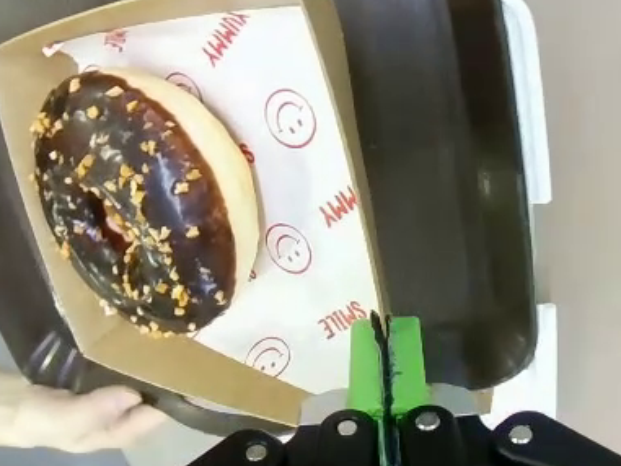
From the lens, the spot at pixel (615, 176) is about 44.2 cm away.
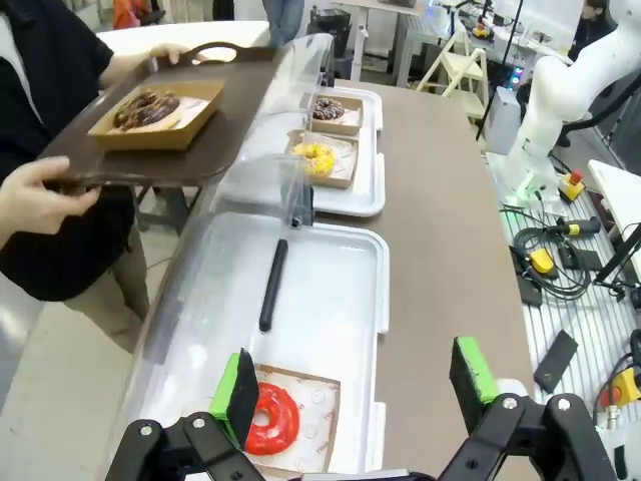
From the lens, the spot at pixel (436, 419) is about 42.9 cm away.
